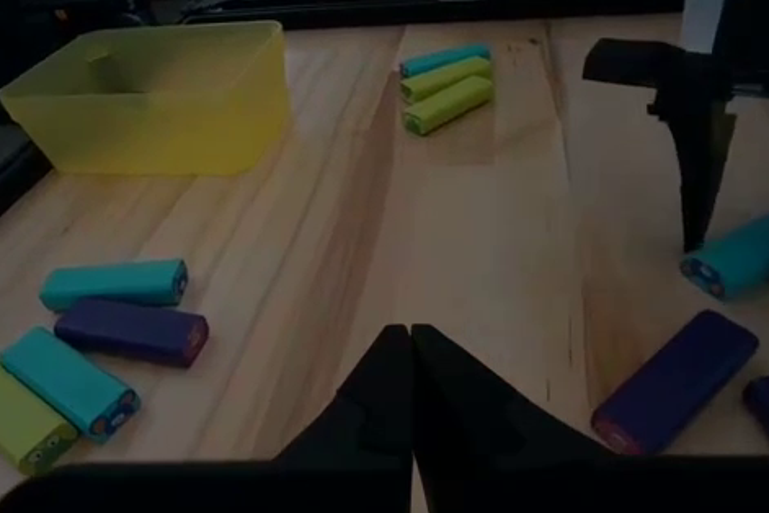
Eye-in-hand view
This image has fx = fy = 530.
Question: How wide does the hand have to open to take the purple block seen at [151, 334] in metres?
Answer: 0.025

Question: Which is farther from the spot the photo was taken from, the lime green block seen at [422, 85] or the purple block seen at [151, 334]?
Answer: lime green block

